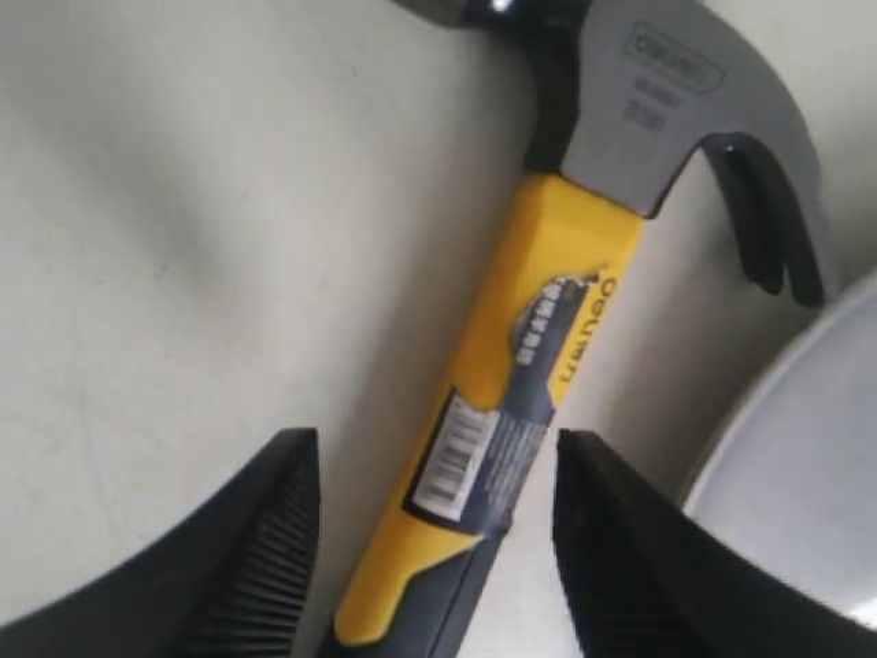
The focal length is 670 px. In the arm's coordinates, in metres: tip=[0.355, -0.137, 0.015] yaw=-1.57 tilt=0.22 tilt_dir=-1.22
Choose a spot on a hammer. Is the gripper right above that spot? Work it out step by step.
Hammer: pixel (647, 82)
Going straight down, the gripper lands at: (427, 433)
Error right in the image: about 0.039 m
Error up in the image: about 0.067 m
Image right, in the arm's axes = (cos(yaw), sin(yaw)) = (cos(-1.57), sin(-1.57)) = (0.001, -1.000)
Image up, in the arm's axes = (-sin(yaw), cos(yaw)) = (1.000, 0.001)
Move = error right * image right + error up * image up = 0.039 * (0.001, -1.000) + 0.067 * (1.000, 0.001) = (0.067, -0.039) m
Target = tip + move = (0.355, -0.137) + (0.067, -0.039) = (0.422, -0.176) m
Distance to move = sqrt(0.067^2 + (-0.039)^2) = 0.078 m
Lined up (within 0.02 m)? 0.078 >= 0.02, so no
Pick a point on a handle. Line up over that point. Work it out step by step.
Handle: pixel (567, 247)
Going straight down, the gripper lands at: (427, 433)
Error right in the image: about 0.026 m
Error up in the image: about 0.037 m
Image right, in the arm's axes = (cos(yaw), sin(yaw)) = (cos(-1.57), sin(-1.57)) = (0.001, -1.000)
Image up, in the arm's axes = (-sin(yaw), cos(yaw)) = (1.000, 0.001)
Move = error right * image right + error up * image up = 0.026 * (0.001, -1.000) + 0.037 * (1.000, 0.001) = (0.037, -0.026) m
Target = tip + move = (0.355, -0.137) + (0.037, -0.026) = (0.392, -0.163) m
Distance to move = sqrt(0.037^2 + (-0.026)^2) = 0.045 m
Already lined up (within 0.02 m)? 0.045 >= 0.02, so no
